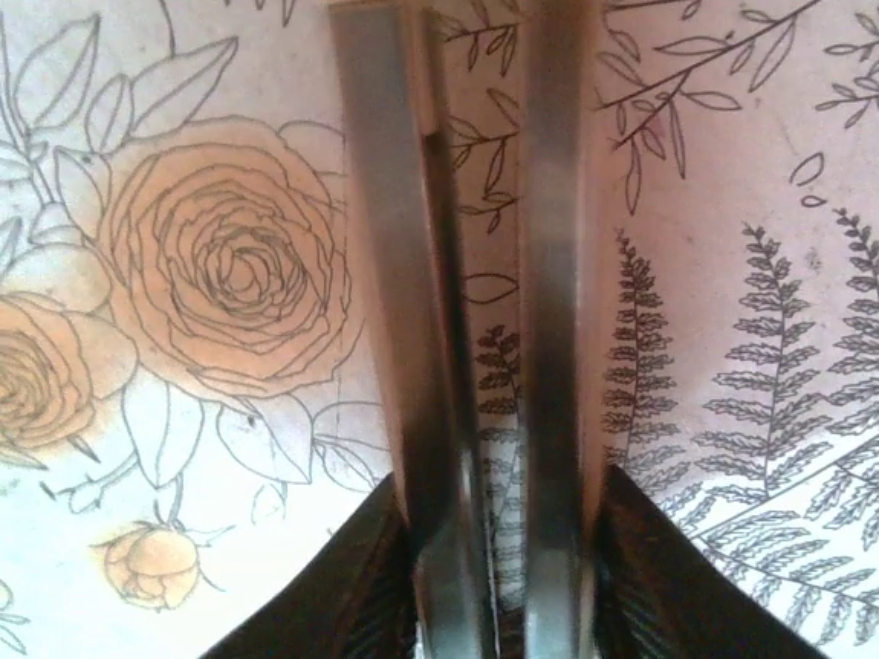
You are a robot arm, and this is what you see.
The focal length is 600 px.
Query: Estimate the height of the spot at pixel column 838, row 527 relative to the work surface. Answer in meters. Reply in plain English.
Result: Its height is 0.000 m.
